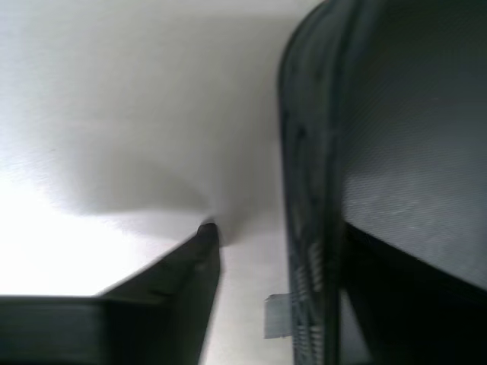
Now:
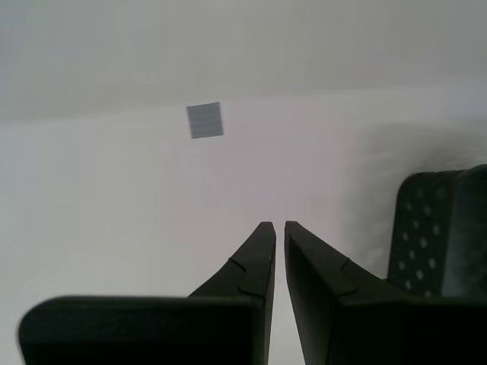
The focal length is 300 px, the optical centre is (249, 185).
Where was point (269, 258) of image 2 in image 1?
on the gripper
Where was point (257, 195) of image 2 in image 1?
out of view
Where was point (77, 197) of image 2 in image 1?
out of view
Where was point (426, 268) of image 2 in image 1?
moved
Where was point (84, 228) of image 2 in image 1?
out of view
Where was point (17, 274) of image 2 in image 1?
out of view
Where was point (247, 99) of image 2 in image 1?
out of view
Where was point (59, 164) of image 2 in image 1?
out of view
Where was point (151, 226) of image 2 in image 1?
out of view
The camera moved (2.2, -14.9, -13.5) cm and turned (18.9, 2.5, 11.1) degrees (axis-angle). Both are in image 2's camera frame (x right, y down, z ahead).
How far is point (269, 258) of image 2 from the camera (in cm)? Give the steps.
In image 1: it moves with the camera, so can't triangulate
Depth ≈ 7.4 cm
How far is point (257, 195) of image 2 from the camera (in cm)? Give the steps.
In image 1: out of view, so can't triangulate
Depth ≈ 23.2 cm
